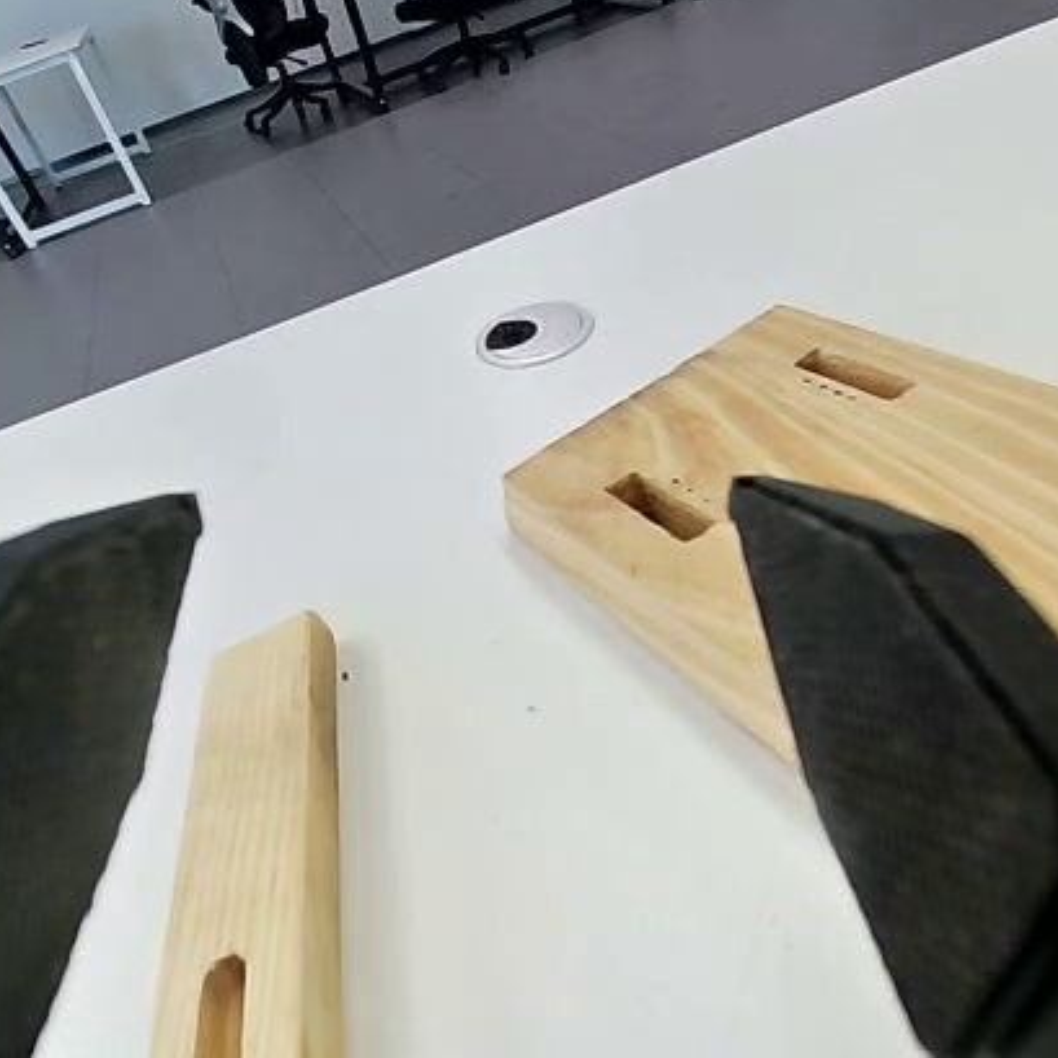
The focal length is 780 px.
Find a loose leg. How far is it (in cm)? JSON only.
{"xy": [257, 854], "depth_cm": 18.8}
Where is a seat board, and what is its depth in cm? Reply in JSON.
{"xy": [898, 466], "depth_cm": 22.0}
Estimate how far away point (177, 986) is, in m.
0.170
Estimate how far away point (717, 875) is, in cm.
17.9
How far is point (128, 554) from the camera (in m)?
0.081
